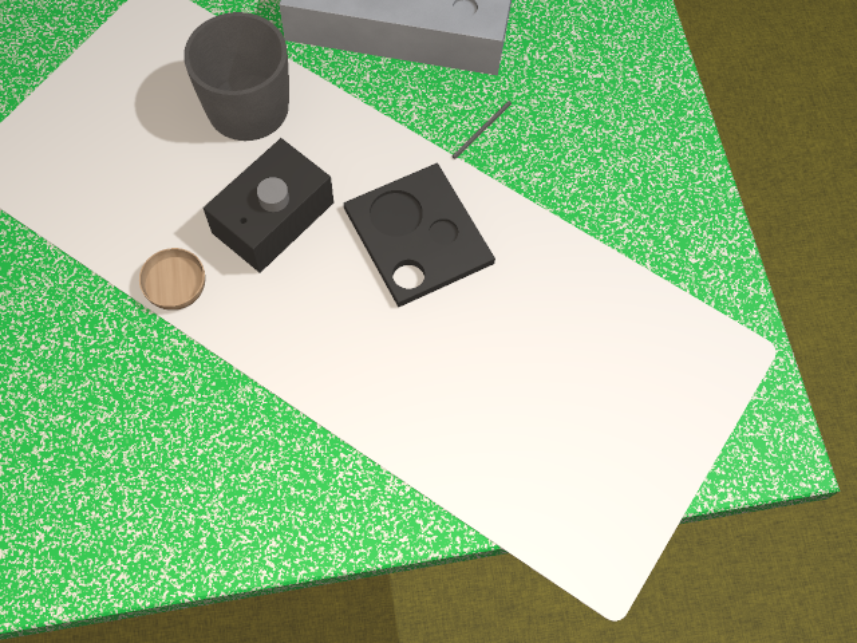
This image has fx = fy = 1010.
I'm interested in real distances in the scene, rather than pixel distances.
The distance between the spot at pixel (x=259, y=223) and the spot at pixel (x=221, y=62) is 0.17 m.
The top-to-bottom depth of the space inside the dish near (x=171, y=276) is 0.01 m.
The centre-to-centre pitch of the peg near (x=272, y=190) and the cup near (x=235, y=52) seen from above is 0.12 m.
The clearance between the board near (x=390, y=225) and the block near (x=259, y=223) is 0.01 m.
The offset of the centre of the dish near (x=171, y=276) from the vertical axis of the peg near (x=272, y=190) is 0.10 m.
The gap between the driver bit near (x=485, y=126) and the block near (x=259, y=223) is 0.11 m.
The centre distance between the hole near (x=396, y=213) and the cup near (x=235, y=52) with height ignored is 0.17 m.
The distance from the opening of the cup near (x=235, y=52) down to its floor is 0.07 m.
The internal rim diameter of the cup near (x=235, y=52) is 0.07 m.
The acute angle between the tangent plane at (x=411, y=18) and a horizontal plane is 1 degree.
